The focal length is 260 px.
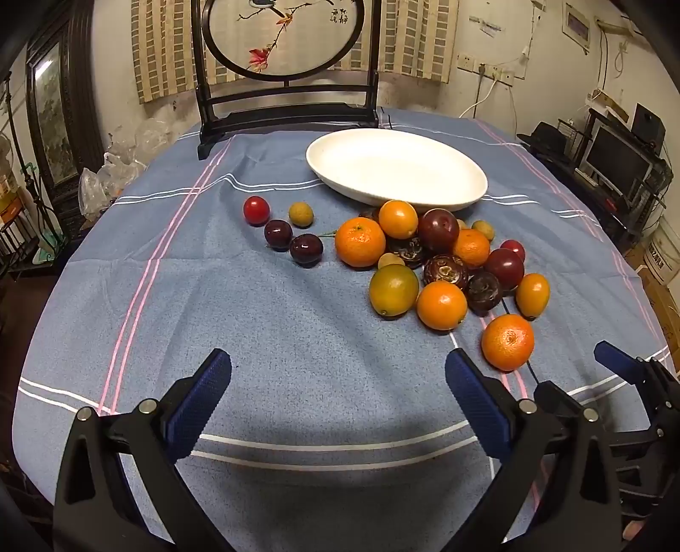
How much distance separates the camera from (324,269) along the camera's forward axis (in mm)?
232

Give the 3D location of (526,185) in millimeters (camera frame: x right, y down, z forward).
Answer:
(365, -180, 382)

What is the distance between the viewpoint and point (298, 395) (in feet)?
0.52

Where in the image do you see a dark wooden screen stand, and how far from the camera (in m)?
(289, 115), 0.445 m

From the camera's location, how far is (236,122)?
438 millimetres

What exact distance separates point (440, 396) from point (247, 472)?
0.14m

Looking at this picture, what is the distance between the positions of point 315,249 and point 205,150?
0.37 m

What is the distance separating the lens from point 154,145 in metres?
0.83

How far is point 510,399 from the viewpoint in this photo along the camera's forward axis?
65 millimetres

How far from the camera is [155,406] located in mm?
61

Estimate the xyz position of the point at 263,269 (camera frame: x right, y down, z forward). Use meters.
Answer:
(-0.065, -0.008, 0.226)

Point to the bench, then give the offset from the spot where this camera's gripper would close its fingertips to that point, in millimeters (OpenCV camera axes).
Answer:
[298,340], offset (-28, 10, 54)

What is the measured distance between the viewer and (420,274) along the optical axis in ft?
0.76

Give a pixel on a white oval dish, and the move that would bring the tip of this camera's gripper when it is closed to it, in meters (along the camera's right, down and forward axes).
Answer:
[395, 170], offset (0.087, -0.194, 0.225)

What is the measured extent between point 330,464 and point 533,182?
56.8cm

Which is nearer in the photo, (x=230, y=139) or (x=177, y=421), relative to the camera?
(x=177, y=421)

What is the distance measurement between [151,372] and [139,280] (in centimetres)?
11.2

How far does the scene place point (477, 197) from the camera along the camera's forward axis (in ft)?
0.85

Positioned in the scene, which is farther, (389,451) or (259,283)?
(259,283)

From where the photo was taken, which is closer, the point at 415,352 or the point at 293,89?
the point at 415,352
